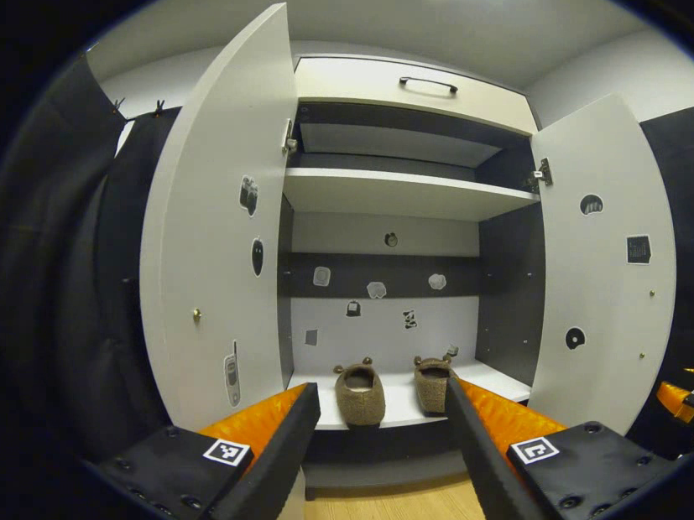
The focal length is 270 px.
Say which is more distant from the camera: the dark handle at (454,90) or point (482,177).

Point (482,177)

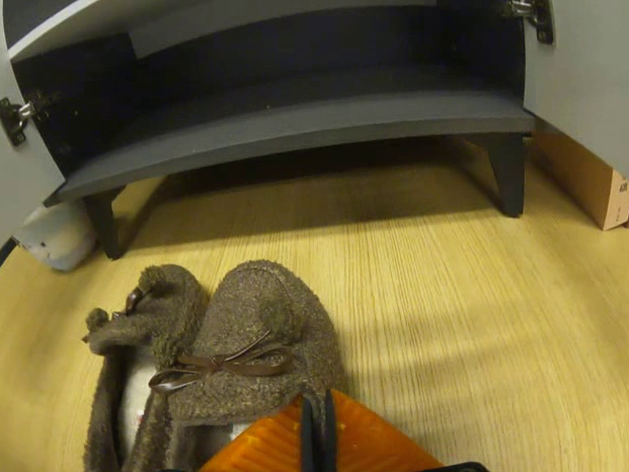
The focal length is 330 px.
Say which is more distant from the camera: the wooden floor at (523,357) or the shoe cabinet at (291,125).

The shoe cabinet

